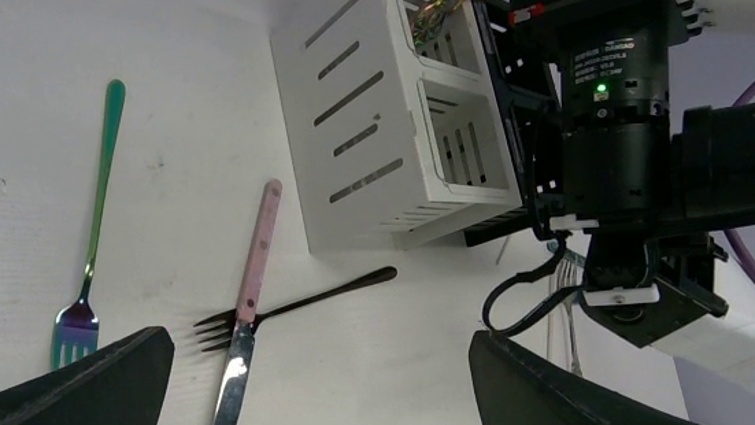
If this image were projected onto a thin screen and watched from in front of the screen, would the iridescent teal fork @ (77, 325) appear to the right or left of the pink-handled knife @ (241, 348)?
left

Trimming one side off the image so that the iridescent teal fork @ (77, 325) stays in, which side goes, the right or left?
right

